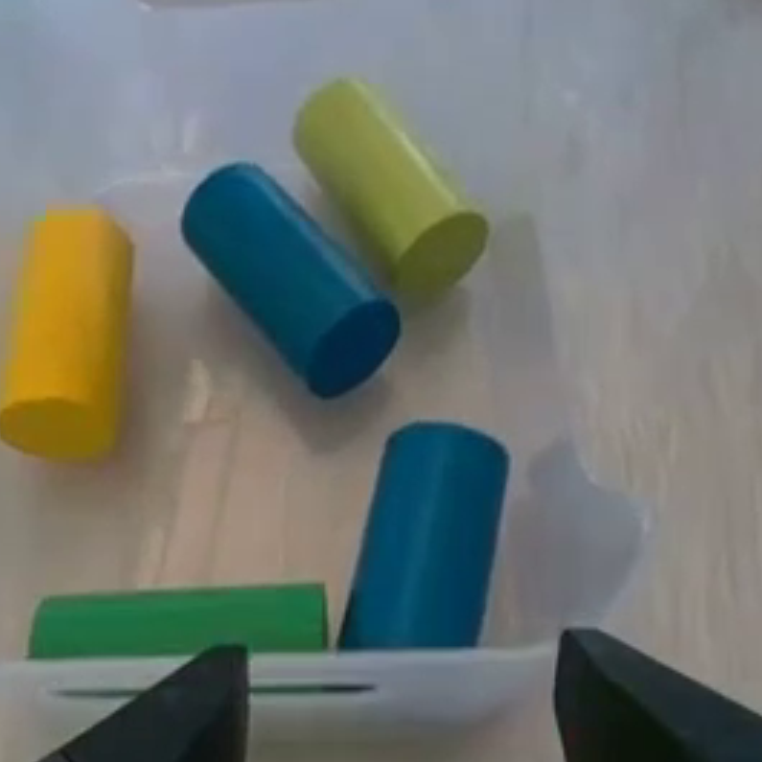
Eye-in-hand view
A person stands opposite the camera, facing it. Is 'reach left from the yellow-green cylinder at pixel (412, 217)' the right advice for getting the yellow block at pixel (61, 378)? Format: JSON -> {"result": "no"}
Suppose the frame gets spun around a half turn. Would the yellow block at pixel (61, 378) then be to the right or left of the yellow-green cylinder at pixel (412, 217)? Format: JSON -> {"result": "right"}
If you spun the picture half a turn, which of the yellow-green cylinder at pixel (412, 217) or the yellow block at pixel (61, 378) would sit higher in the frame? Format: JSON -> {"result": "the yellow block"}
If the photo is trimmed a little at a time from the top, which of the yellow-green cylinder at pixel (412, 217) or the yellow block at pixel (61, 378) gets cut off first? Format: JSON -> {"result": "the yellow-green cylinder"}
